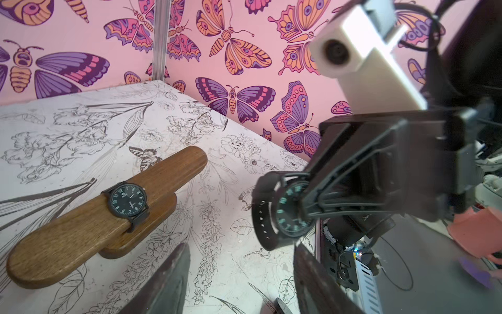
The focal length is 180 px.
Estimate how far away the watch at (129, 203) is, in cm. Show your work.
Physical span ≈ 5.5 cm
Edge pixels: (118, 183), (140, 223)
Span in pixels = √((140 - 118)² + (223 - 183)²) = 46 px
Distance from the camera = focal length · physical span / span in pixels = 180 · 5.5 / 46 = 21.5 cm
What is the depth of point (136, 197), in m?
0.225
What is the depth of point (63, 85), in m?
0.477
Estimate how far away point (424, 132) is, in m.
0.117
